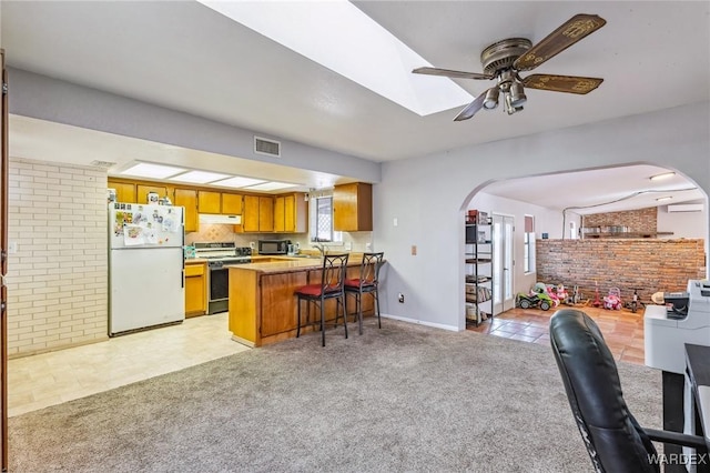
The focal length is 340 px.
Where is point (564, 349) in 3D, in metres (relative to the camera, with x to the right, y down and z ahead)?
(0.59, 0.32, 0.96)

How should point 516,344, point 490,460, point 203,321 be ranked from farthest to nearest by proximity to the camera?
point 203,321 → point 516,344 → point 490,460

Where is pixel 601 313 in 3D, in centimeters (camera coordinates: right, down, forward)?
(454, 142, 623)

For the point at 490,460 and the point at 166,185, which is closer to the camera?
the point at 490,460

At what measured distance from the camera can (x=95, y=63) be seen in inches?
87.3

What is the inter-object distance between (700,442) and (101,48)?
132 inches

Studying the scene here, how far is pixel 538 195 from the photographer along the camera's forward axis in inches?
265

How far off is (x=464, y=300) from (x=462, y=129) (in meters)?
2.22

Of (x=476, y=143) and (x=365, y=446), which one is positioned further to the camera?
(x=476, y=143)

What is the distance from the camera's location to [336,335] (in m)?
4.23

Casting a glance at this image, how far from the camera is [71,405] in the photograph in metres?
2.52

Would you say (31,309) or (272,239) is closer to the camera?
(31,309)

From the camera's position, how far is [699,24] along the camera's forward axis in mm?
1815

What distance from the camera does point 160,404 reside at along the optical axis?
252 centimetres

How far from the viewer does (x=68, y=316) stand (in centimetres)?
384

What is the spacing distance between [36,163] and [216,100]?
2.48m

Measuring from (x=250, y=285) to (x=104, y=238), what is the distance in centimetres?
193

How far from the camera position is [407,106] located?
9.75 feet

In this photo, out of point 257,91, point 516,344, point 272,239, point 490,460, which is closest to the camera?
point 490,460

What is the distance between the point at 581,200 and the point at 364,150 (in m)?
6.41

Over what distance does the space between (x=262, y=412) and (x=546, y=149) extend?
3708 millimetres

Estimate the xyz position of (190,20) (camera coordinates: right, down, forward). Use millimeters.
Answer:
(-857, -1122, 1763)

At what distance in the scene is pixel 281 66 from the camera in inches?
87.1
